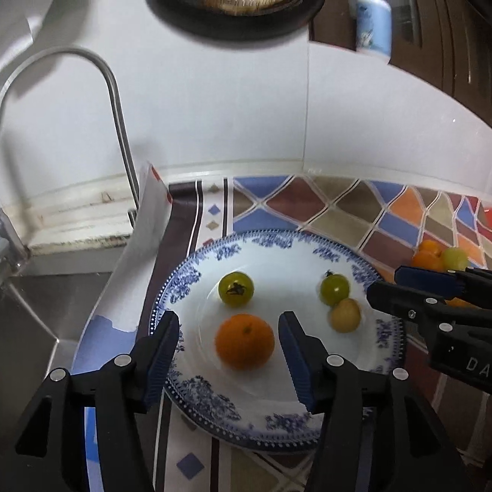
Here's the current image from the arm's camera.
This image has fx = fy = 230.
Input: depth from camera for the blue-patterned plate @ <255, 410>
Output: 0.126 m
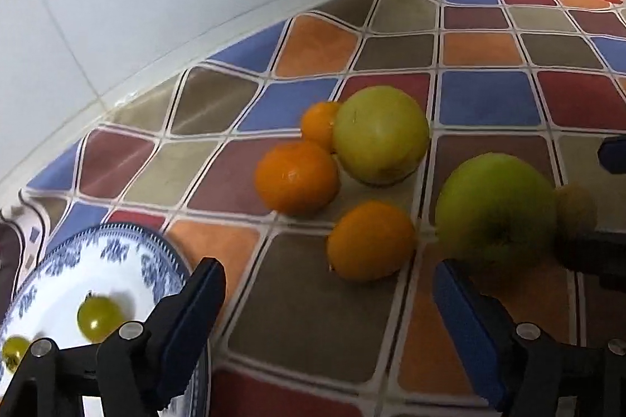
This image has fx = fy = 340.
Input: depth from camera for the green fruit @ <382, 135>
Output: 0.158 m
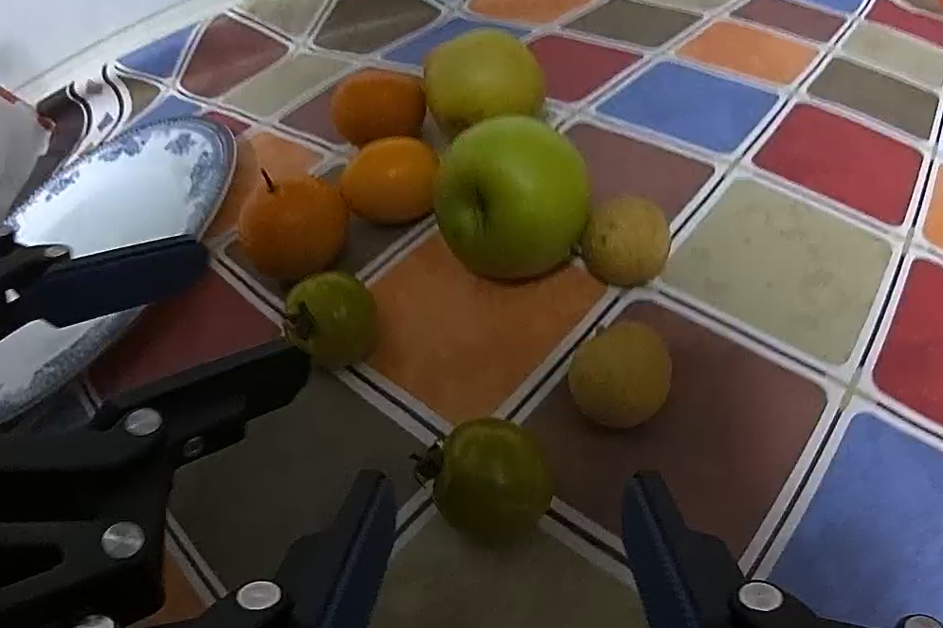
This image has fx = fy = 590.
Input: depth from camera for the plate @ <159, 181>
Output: 0.266 m
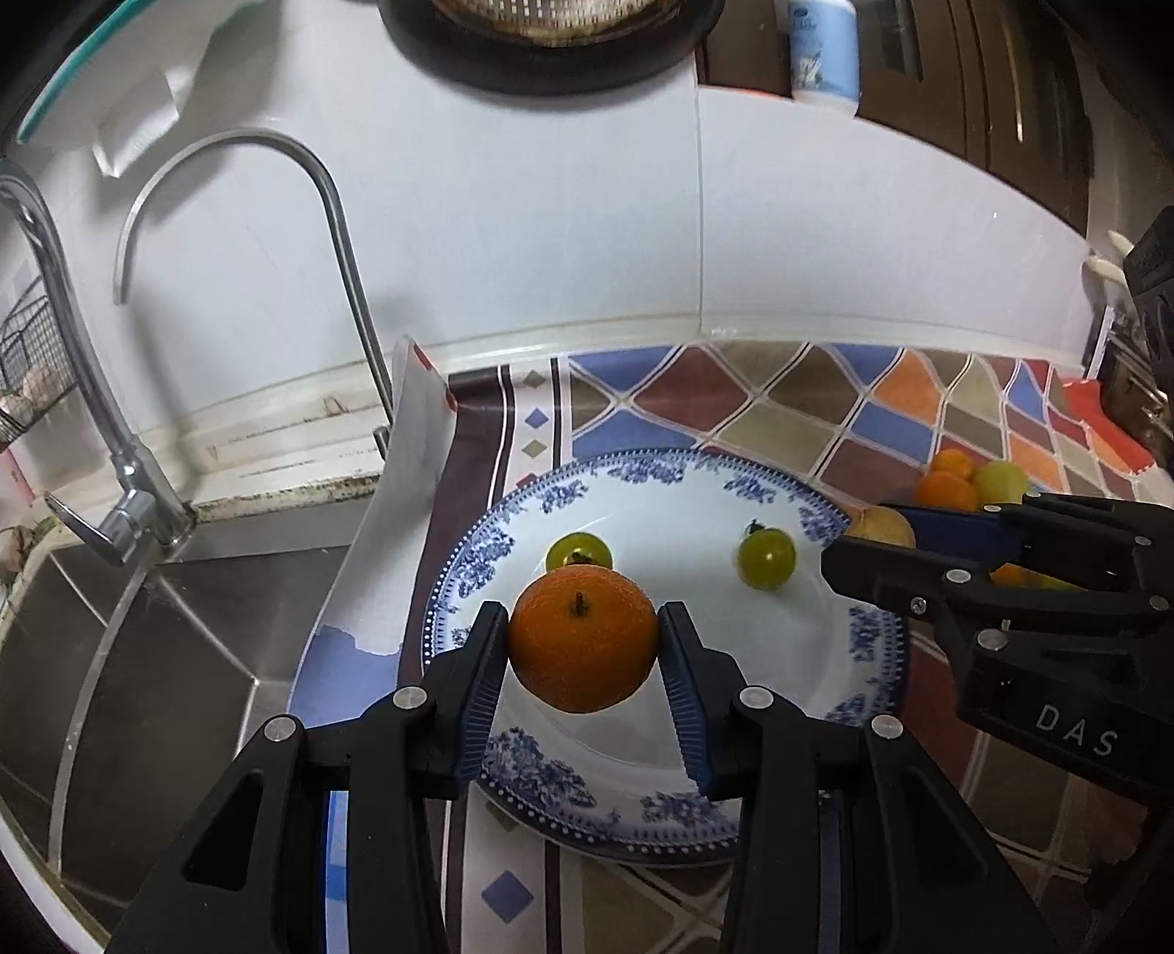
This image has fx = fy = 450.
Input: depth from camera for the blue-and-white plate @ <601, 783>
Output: 0.135 m
